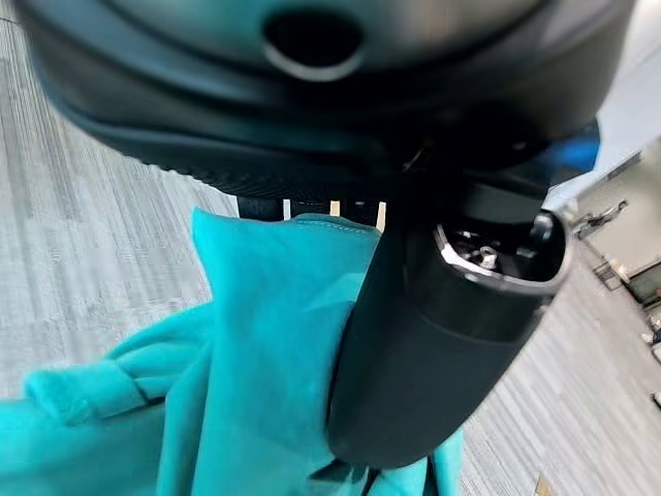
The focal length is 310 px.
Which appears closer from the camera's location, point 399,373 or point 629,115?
point 399,373

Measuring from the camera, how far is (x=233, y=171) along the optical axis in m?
0.064

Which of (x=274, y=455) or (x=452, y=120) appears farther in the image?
(x=274, y=455)

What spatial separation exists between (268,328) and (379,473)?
55mm

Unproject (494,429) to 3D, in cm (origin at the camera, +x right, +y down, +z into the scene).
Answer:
(49.7, 56.5, 104.8)

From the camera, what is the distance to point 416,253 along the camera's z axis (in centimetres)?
5.7

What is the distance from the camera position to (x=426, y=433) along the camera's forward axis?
2.99 inches

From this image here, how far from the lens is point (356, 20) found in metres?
0.042

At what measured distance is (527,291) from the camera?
0.052 meters

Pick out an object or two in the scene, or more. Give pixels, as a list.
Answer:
- teal garment [249,352]

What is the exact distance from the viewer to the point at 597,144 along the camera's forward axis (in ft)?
0.199

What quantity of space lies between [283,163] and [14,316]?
0.739m

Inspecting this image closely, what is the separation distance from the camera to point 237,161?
2.39 inches

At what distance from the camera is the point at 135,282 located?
67.9cm

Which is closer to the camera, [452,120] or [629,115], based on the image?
[452,120]

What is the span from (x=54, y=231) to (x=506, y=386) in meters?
1.477

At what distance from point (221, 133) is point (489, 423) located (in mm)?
1253

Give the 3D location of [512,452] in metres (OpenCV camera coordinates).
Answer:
(0.551, 0.632, 1.032)
